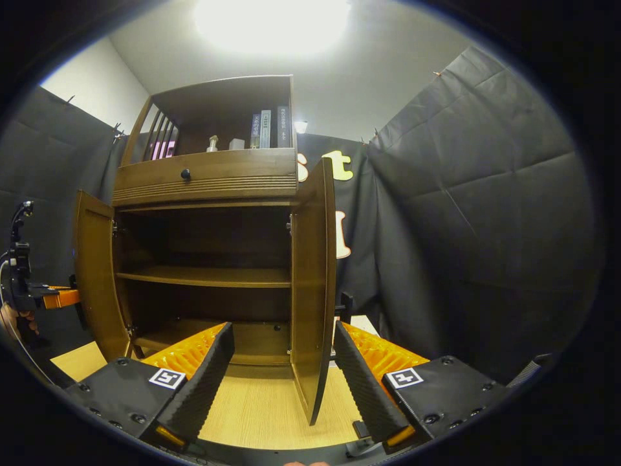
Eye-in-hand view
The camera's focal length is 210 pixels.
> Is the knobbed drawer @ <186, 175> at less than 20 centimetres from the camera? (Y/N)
N.
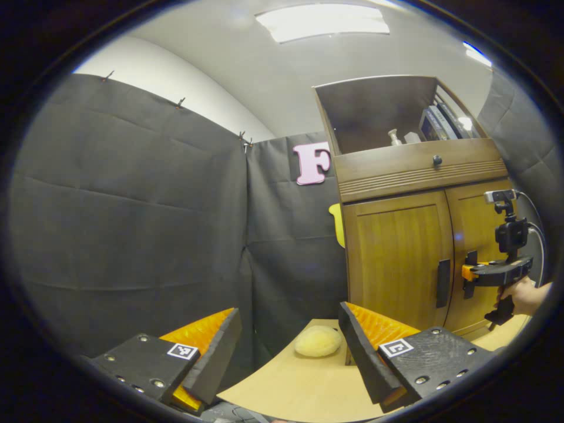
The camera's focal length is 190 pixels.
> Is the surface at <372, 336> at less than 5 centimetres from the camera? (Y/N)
N.
